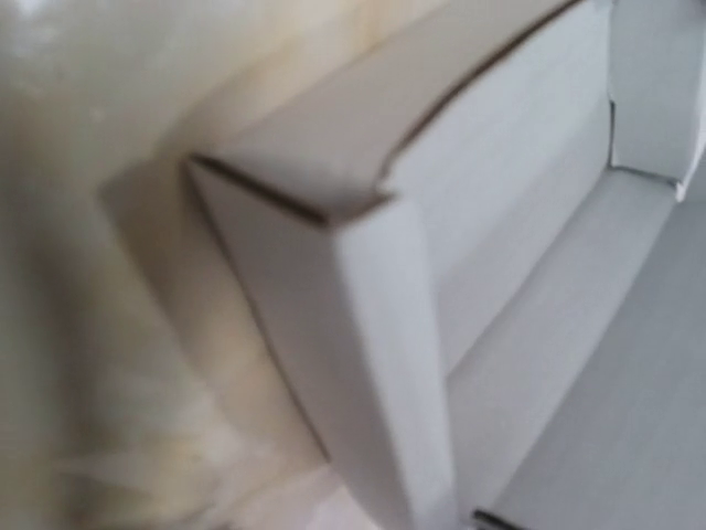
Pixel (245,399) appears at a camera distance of 8.1 centimetres.
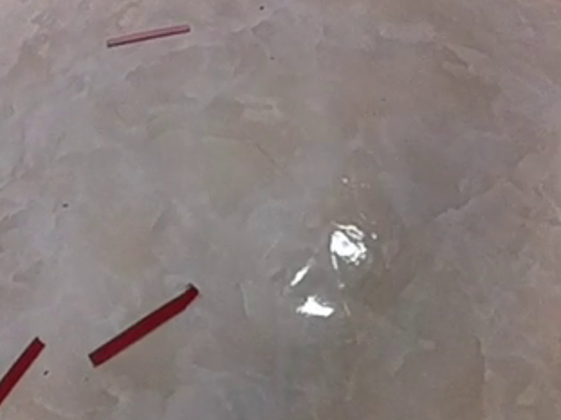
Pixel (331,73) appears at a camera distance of 25.5 centimetres.
